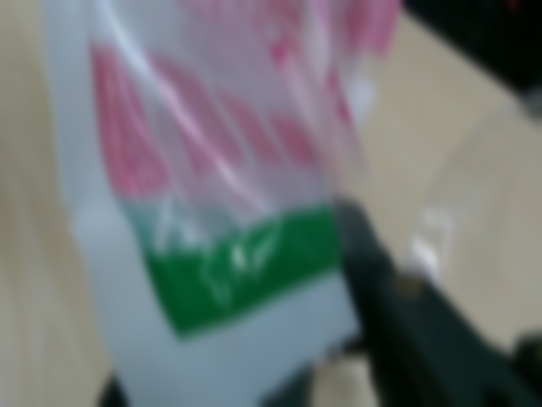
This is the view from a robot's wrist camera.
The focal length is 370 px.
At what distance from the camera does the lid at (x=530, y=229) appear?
30.2 cm
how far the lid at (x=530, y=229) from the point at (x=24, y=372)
36.7 cm
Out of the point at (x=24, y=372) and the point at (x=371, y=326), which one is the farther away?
the point at (x=24, y=372)
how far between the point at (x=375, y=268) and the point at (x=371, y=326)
1.2 cm
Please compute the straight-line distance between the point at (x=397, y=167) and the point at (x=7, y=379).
29.9 cm
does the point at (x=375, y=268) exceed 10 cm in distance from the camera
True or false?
false
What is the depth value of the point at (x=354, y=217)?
10.1 cm
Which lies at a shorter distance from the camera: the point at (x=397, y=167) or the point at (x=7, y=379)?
the point at (x=7, y=379)
